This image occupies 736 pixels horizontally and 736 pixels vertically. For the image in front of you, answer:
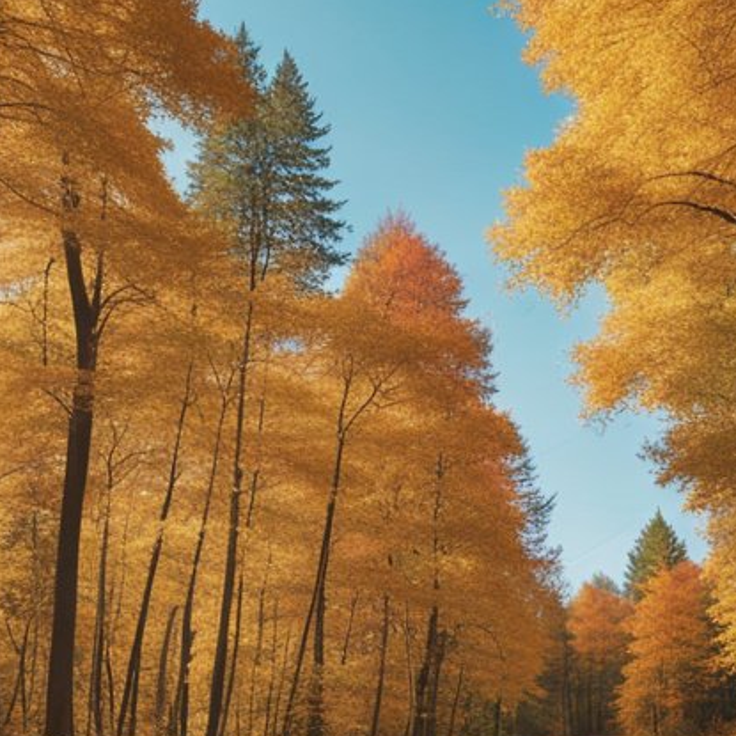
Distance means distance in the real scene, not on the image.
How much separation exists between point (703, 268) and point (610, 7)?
13.9 feet

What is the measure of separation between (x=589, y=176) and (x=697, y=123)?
3.60ft

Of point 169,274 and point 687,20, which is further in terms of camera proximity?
point 169,274

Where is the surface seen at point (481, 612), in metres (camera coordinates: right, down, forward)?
(2.52, 5.50, 18.68)

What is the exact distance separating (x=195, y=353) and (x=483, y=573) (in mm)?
8810

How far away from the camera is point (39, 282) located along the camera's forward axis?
49.5 feet

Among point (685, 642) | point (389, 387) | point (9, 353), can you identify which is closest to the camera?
point (9, 353)

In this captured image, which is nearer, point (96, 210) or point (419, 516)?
point (96, 210)

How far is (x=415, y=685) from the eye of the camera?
22.1 m

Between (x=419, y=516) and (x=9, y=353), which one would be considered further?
(x=419, y=516)

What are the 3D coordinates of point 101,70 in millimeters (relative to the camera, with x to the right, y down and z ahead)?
(-2582, -2819, 8968)

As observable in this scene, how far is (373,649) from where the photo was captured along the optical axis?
2549 centimetres

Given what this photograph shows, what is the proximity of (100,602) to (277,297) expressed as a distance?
10235 mm

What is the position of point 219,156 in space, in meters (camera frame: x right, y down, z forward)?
(-3.43, -4.71, 21.02)

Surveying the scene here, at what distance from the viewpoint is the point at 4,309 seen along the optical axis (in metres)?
13.9

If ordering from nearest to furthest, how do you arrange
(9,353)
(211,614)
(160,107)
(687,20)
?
(687,20), (160,107), (9,353), (211,614)

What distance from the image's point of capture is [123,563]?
23.3m

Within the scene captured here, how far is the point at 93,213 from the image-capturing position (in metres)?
10.2

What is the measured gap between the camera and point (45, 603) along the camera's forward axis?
23.6 meters

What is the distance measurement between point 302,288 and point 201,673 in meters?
12.9

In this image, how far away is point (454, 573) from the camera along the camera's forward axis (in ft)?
59.1

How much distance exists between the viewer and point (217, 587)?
21.4 m

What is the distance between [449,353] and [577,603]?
48445 mm
